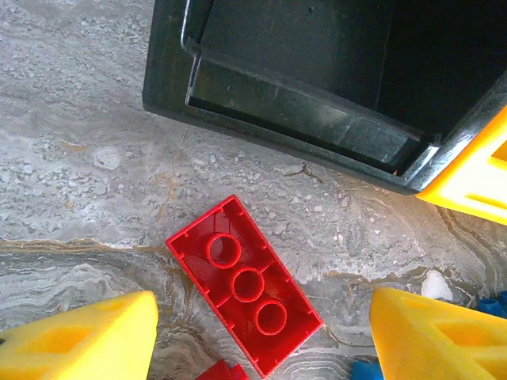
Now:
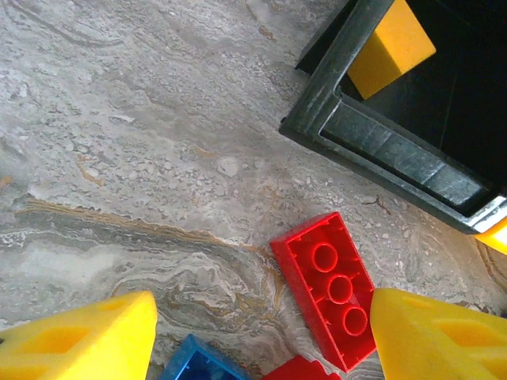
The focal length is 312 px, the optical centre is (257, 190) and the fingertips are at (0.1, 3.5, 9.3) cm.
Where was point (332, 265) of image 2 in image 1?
[234, 258]
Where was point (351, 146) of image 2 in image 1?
[235, 113]
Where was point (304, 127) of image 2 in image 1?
[164, 97]
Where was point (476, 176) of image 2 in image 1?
[401, 126]
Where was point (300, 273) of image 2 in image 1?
[191, 274]
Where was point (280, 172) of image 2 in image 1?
[174, 154]
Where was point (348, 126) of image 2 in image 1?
[222, 87]
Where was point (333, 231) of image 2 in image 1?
[235, 217]
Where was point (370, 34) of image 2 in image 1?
out of view
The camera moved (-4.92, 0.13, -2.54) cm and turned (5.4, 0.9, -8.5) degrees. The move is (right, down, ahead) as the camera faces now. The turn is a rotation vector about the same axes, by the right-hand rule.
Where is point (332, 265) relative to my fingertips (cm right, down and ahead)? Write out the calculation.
Match in image 1: (234, 258)
Lens distortion: small
With the camera's turn undone = (234, 258) rotated by (-5.4, -0.9, 8.5) degrees = (216, 285)
Parallax in x = 216 − 332 = -116 px
Pixels from centre = 216 − 257 = -41 px
Depth = (focal length × move right − pixels from centre × move ahead) / parallax = (312 × (-4.92) − (-41) × (-2.54)) / (-116) = (-1535.04 − 104.14) / (-116) = -1639.18 / (-116) = 14.1 cm
Right of the camera = (x − centre x) × depth / focal length = (332 − 257) × 14.1 / 312 = 3.4 cm
Down from the camera = (y − centre y) × depth / focal length = (265 − 190) × 14.1 / 312 = 3.4 cm
From the fingertips = (right, down, depth) − fingertips = (3.4, 3.4, 14.1) − (0.1, 3.5, 9.3) = (3.3, -0.1, 4.8) cm
Between the fingers? no
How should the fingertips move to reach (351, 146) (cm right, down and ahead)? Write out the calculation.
Match in image 1: (235, 113)
Lens distortion: small
With the camera's turn undone = (235, 113) rotated by (-5.4, -0.9, 8.5) degrees = (240, 141)
Parallax in x = 240 − 351 = -111 px
Pixels from centre = 240 − 257 = -17 px
Depth = (focal length × move right − pixels from centre × move ahead) / parallax = (312 × (-4.92) − (-17) × (-2.54)) / (-111) = (-1535.04 − 43.18) / (-111) = -1578.22 / (-111) = 14.2 cm
Right of the camera = (x − centre x) × depth / focal length = (351 − 257) × 14.2 / 312 = 4.3 cm
Down from the camera = (y − centre y) × depth / focal length = (146 − 190) × 14.2 / 312 = -2.0 cm
From the fingertips = (right, down, depth) − fingertips = (4.3, -2.0, 14.2) − (0.1, 3.5, 9.3) = (4.2, -5.5, 4.9) cm
Between the fingers? no
